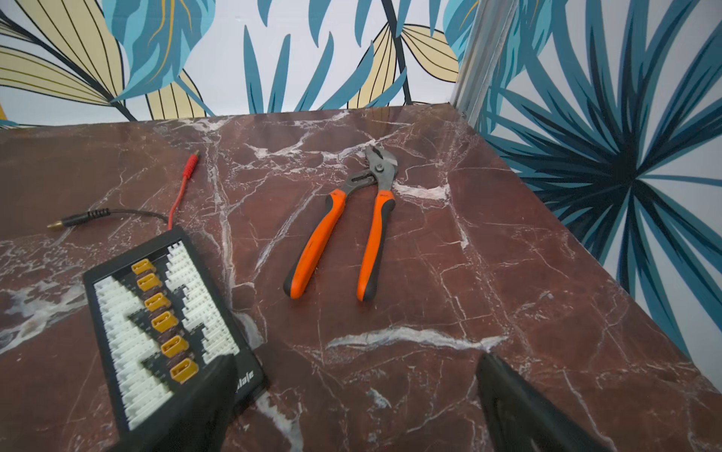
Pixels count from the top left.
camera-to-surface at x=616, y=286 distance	219 mm
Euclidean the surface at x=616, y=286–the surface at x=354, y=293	227 mm
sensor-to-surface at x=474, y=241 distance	243 mm
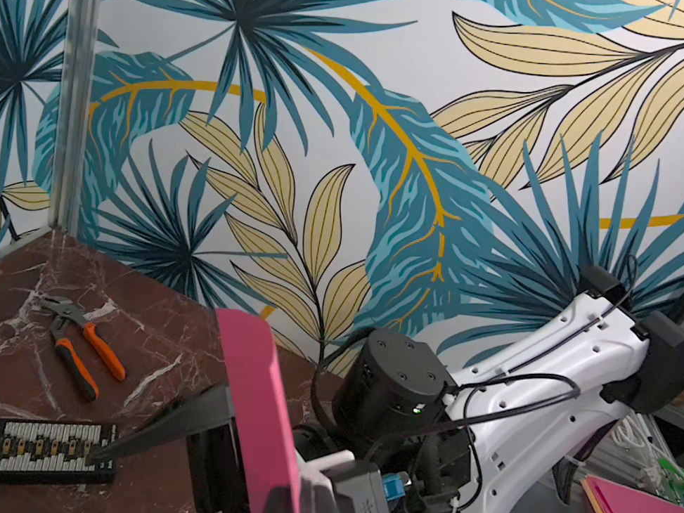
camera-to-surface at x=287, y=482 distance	91 mm
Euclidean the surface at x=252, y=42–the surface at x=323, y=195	251 mm
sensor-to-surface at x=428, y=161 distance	733 mm
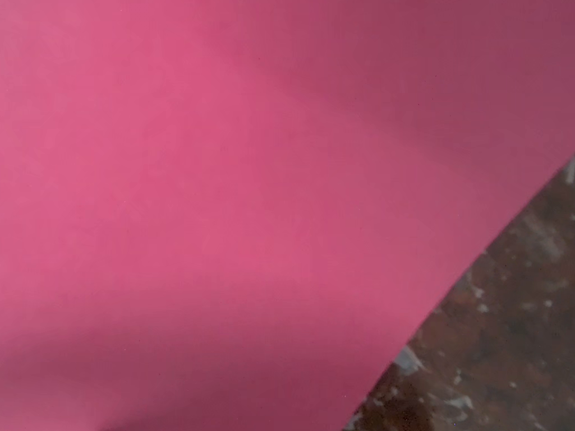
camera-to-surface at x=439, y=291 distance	91 mm
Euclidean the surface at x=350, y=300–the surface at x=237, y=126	46 mm
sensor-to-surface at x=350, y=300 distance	90 mm
